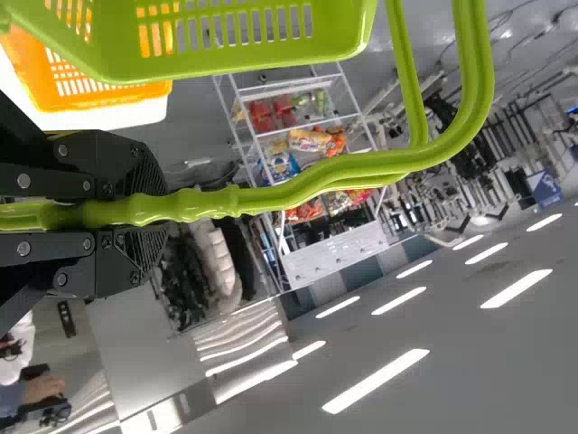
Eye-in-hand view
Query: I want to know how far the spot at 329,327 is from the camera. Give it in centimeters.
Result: 658.0
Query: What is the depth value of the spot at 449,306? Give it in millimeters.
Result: 4981
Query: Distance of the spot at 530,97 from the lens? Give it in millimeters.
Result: 6776
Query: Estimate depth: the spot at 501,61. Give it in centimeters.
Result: 424.2
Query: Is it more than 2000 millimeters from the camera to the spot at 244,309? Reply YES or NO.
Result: YES
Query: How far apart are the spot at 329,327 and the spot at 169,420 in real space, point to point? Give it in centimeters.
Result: 356.9
